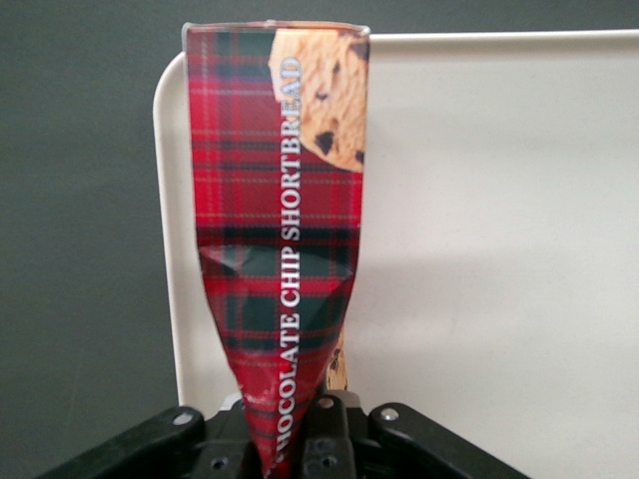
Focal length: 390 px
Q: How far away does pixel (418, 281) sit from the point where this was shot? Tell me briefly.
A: The range from the camera to pixel (418, 281) is 20.0 centimetres.
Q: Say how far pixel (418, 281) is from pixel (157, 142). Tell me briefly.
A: The straight-line distance between pixel (418, 281) and pixel (157, 142) is 14.6 centimetres.
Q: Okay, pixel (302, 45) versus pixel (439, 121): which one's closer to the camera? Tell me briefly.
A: Pixel (302, 45) and pixel (439, 121) differ in depth, and the closer of them is pixel (302, 45).
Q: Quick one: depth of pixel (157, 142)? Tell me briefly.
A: Pixel (157, 142) lies at roughly 18.3 centimetres from the camera.
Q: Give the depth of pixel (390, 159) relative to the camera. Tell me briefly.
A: Measured from the camera, pixel (390, 159) is 18.8 centimetres away.
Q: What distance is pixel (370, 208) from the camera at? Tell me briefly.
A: Pixel (370, 208) is at a depth of 19.2 centimetres.
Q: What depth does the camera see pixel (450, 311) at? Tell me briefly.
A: The distance from the camera to pixel (450, 311) is 20.3 centimetres.
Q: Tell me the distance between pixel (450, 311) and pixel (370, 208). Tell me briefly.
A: The 3D distance between pixel (450, 311) and pixel (370, 208) comes to 7.0 centimetres.
